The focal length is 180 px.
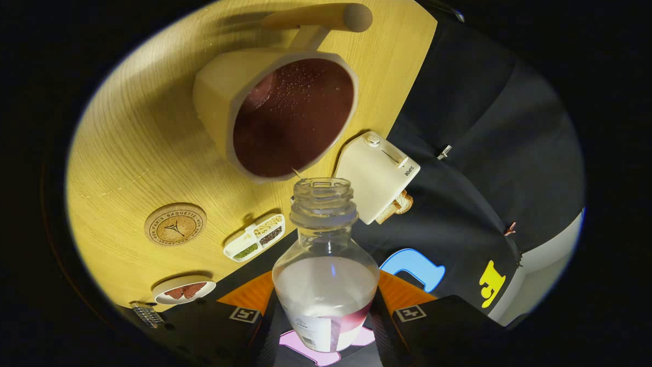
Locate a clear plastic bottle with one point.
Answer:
(325, 262)

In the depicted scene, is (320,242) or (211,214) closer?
(320,242)

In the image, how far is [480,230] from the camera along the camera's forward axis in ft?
2.251

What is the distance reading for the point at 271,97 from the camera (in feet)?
0.429

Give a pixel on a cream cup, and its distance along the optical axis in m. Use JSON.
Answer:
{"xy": [281, 112], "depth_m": 0.128}

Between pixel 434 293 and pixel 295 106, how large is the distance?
2.805ft

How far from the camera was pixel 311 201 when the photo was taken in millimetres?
85

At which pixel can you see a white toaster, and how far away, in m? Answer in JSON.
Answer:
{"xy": [376, 175], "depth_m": 0.335}

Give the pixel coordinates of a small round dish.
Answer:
(183, 290)

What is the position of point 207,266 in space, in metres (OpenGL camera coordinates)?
(-0.250, -0.195, -0.274)

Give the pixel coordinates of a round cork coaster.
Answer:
(174,224)

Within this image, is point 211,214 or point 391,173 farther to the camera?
point 391,173

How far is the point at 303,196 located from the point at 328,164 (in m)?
0.334

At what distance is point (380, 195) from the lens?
34.8 centimetres

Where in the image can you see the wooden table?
[139,142]

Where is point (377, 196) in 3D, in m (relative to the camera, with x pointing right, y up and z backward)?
(0.106, -0.029, -0.355)

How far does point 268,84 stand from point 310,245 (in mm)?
144

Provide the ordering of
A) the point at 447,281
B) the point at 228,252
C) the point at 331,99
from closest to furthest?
the point at 331,99 < the point at 228,252 < the point at 447,281

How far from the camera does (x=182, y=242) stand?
0.180 metres

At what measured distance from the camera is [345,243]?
0.303 feet

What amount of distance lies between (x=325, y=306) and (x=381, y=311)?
0.105ft

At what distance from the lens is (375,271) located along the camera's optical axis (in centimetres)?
9.4

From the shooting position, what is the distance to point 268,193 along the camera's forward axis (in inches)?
12.20
